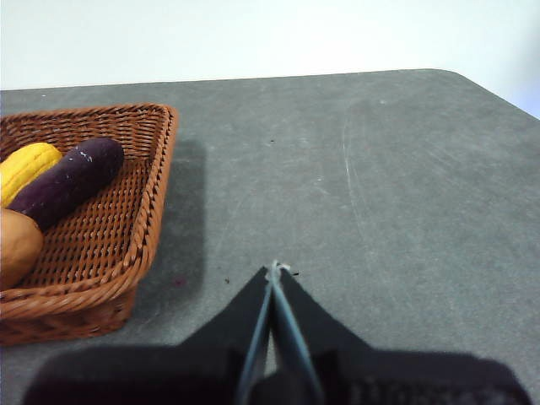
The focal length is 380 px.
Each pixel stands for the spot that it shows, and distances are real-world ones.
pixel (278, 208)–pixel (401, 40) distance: 501 millimetres
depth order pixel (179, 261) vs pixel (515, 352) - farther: Pixel (179, 261)
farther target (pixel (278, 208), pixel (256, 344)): Pixel (278, 208)
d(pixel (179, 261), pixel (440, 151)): 329 millimetres
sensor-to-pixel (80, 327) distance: 231 millimetres
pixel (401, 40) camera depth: 695 millimetres
